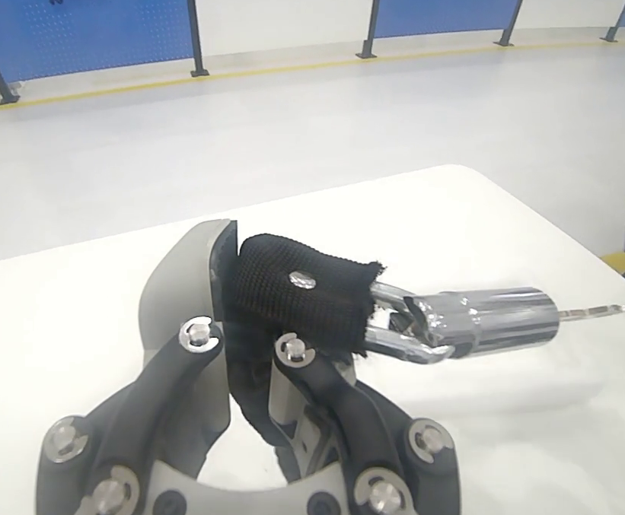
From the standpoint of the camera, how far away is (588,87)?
3.12 metres

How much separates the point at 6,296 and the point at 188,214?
1.22m

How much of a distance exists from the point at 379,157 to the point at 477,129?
0.78 meters

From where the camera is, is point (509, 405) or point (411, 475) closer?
point (411, 475)

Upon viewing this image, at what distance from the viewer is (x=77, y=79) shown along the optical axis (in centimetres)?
259.6

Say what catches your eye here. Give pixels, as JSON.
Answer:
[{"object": "key", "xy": [596, 311]}, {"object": "lock", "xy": [499, 323]}]

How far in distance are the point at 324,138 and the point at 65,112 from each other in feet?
6.05

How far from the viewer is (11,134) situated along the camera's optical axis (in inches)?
81.15

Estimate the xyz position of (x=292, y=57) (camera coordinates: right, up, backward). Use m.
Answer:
(-0.167, 1.748, -3.168)

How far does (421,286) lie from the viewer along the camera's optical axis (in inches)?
20.76

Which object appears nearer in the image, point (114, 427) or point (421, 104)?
point (114, 427)

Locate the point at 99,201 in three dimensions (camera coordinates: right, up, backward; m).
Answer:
(-1.035, 0.274, -1.635)

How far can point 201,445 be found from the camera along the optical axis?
0.09 metres

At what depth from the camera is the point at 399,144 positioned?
88.34 inches

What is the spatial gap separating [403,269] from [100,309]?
423 millimetres

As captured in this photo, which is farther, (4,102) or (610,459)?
(4,102)

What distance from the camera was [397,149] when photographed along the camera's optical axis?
2.20 metres

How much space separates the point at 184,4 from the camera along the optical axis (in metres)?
2.54
